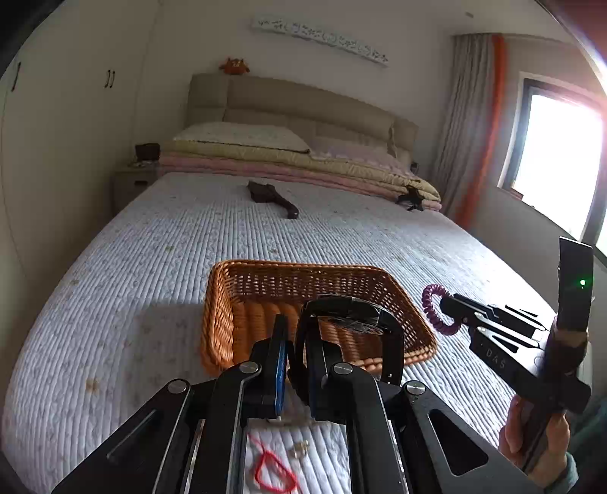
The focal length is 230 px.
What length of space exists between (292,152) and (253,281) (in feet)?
3.098

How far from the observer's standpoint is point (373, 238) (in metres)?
0.691

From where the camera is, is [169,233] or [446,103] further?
[446,103]

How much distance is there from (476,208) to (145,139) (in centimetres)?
286.3

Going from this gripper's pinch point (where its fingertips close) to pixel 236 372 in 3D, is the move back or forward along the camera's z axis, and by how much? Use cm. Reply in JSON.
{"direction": "back", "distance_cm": 5.4}

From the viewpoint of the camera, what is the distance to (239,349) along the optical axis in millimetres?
270

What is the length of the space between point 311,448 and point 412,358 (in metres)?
0.155

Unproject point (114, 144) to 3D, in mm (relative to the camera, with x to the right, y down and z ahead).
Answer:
(-1309, -817, 1119)

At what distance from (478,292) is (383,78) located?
6.289 ft

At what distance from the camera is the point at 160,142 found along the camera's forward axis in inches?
57.49

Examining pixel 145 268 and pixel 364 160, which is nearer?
pixel 145 268

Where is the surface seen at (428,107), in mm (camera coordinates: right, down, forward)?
(1268, -1479, 1660)

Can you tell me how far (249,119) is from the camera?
1.401 metres

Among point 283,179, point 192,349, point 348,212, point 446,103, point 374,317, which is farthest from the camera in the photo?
point 446,103

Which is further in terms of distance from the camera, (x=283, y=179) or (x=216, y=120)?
(x=216, y=120)

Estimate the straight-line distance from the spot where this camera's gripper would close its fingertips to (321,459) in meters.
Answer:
0.179

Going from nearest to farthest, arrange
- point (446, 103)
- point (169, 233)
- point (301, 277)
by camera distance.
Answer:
point (301, 277) → point (169, 233) → point (446, 103)

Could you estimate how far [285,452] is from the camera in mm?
179

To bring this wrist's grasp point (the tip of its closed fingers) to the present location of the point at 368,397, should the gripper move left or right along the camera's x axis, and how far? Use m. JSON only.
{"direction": "right", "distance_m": 0.023}

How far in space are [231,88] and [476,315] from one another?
5.820 feet

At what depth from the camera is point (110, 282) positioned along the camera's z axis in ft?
1.003

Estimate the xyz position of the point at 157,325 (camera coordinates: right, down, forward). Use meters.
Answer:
(-0.196, 0.091, 0.273)

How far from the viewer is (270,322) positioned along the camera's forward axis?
1.048 ft

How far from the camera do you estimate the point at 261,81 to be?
128.9 centimetres

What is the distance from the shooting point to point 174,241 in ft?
1.497

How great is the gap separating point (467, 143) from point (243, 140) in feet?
6.402

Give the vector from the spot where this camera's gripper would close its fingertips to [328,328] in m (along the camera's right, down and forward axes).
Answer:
(0.044, 0.066, 0.199)
